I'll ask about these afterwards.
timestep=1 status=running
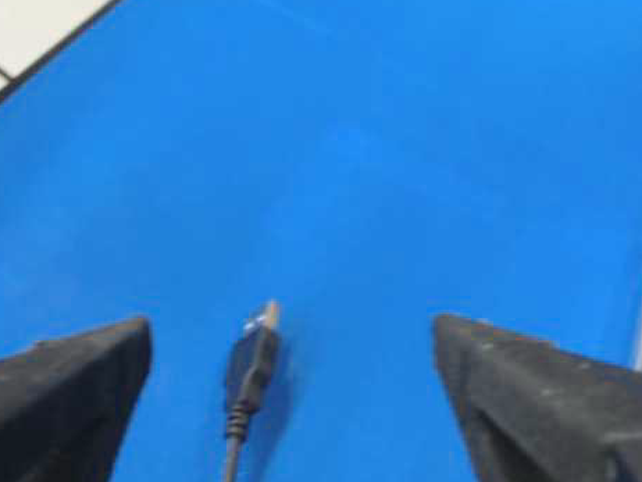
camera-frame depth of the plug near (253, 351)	0.264 m
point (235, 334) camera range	0.280 m
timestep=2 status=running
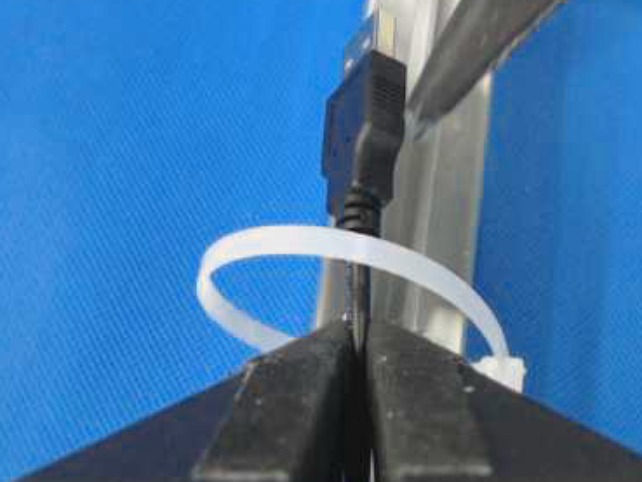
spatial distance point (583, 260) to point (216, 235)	0.082 m
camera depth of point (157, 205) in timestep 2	0.252 m
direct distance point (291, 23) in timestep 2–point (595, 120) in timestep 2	0.077 m
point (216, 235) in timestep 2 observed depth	0.249 m
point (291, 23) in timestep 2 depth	0.280 m
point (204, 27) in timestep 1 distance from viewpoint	0.382 m
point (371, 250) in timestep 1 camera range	0.315 m
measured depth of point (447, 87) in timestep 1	0.387 m
